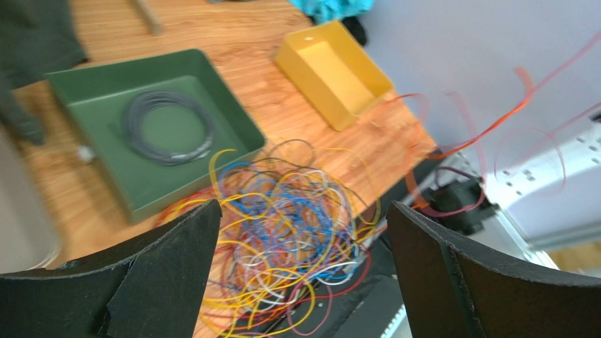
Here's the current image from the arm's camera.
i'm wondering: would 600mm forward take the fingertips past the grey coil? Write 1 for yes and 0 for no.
1
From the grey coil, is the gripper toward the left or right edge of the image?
right
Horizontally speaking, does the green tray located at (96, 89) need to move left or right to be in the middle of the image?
right
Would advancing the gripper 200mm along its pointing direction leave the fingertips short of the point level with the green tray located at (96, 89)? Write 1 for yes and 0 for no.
1
